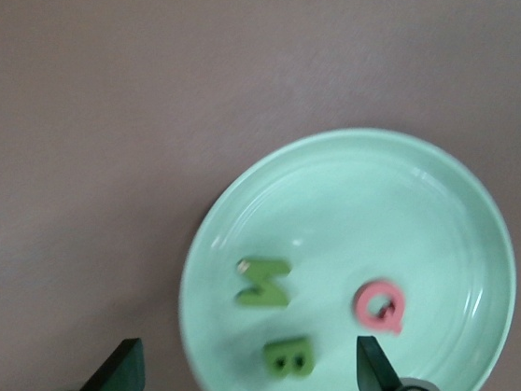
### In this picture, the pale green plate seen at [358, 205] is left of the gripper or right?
right

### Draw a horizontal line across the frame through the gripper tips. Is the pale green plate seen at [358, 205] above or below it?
above

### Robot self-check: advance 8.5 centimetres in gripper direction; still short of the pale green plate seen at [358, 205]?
no

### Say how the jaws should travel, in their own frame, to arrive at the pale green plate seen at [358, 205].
6.4 centimetres to the right; 5.6 centimetres up; 6.7 centimetres forward

